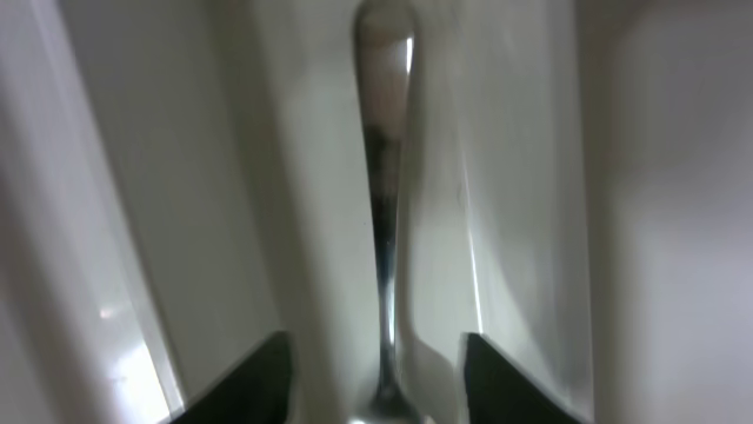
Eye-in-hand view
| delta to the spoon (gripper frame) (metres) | 0.004 to the right; 0.073 up; 0.057 forward |
